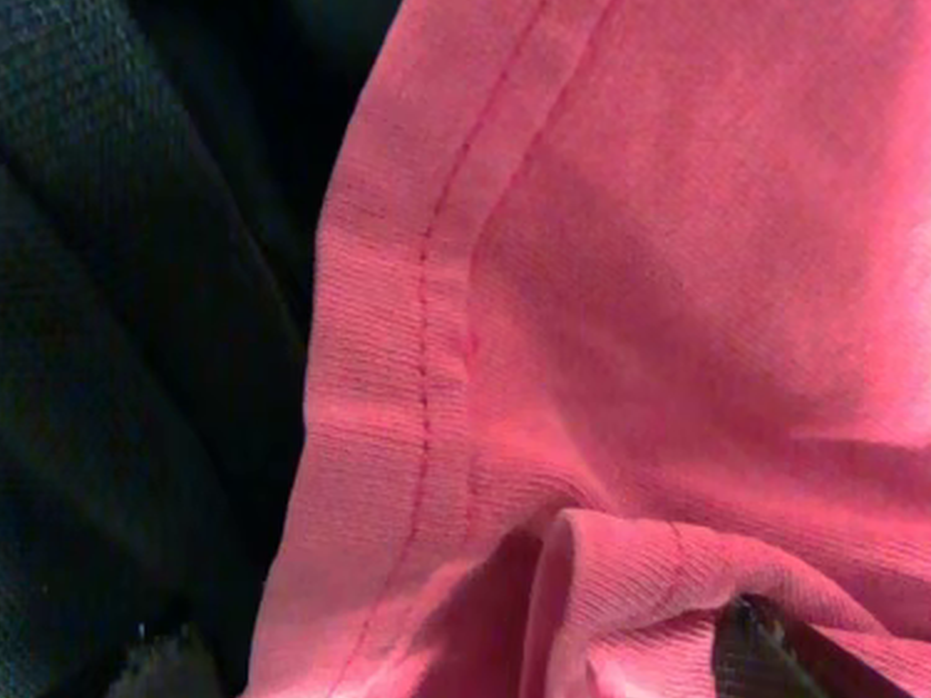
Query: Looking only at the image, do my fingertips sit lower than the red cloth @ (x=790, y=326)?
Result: yes
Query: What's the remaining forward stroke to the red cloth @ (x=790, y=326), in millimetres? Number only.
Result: 21
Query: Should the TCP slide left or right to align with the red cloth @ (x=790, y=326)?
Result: right
